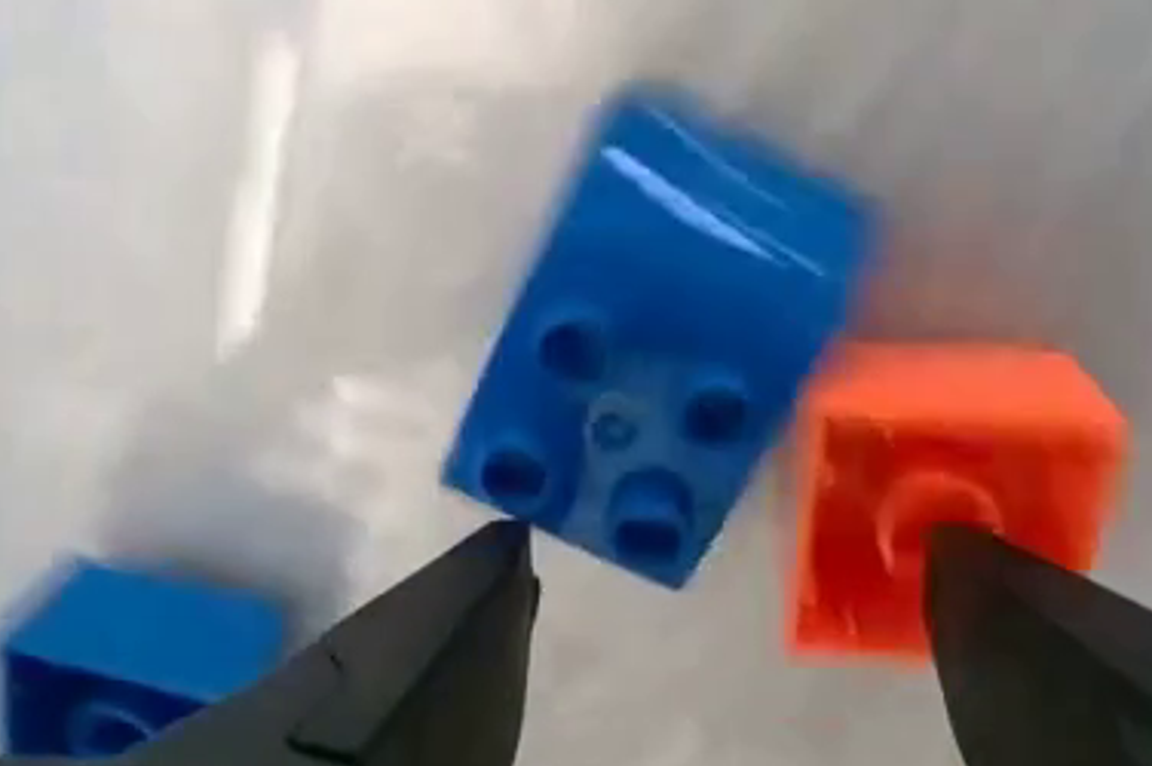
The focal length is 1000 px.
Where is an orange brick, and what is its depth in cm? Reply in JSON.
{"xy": [957, 491], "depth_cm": 10.1}
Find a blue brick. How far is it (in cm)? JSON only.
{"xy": [663, 338], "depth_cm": 10.1}
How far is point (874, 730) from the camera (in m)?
0.147
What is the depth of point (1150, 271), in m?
0.115
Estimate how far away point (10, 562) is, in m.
0.145
